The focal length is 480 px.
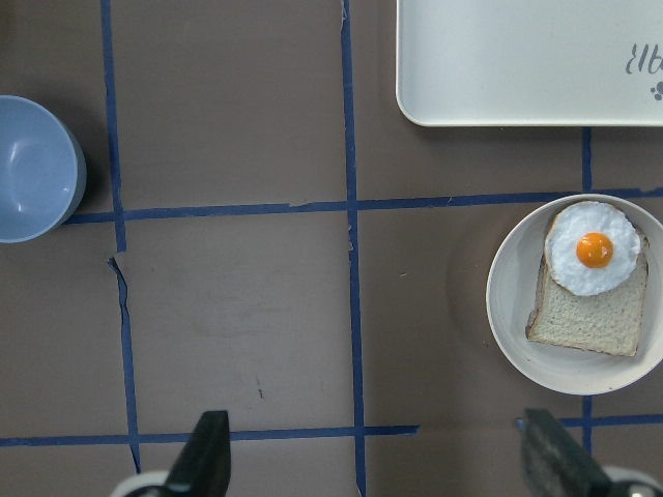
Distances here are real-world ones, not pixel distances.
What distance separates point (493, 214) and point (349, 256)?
0.153 m

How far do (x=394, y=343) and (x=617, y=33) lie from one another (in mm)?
383

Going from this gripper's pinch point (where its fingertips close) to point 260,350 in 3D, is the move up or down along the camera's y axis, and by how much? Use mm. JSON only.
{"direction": "down", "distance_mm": 49}

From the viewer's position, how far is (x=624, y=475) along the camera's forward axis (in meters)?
0.507

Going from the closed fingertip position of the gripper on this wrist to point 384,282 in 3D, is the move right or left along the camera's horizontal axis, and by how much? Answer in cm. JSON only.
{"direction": "right", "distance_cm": 3.9}

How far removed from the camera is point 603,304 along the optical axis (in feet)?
1.563

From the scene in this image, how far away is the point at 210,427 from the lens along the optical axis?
133 millimetres

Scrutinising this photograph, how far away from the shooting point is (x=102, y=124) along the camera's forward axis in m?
0.486

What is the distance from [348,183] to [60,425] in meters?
0.399

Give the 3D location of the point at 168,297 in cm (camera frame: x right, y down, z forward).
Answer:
(-17.4, 5.2, 49.8)

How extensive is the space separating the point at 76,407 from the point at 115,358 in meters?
0.069

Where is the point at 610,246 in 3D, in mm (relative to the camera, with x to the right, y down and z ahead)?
(264, -1, 460)

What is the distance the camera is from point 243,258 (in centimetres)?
49.4

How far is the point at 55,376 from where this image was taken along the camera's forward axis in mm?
505

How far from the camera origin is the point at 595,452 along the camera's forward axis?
1.665ft

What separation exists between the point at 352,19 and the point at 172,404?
438mm

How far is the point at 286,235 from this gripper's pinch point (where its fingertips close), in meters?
0.345

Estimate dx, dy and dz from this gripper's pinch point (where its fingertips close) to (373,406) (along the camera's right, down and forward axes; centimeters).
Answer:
(2.8, 10.9, 34.5)

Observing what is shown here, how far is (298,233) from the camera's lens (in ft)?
1.615

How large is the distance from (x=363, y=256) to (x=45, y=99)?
36.0 centimetres

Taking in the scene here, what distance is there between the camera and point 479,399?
0.504 meters

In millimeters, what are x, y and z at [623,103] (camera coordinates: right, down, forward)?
(288, -145, 479)
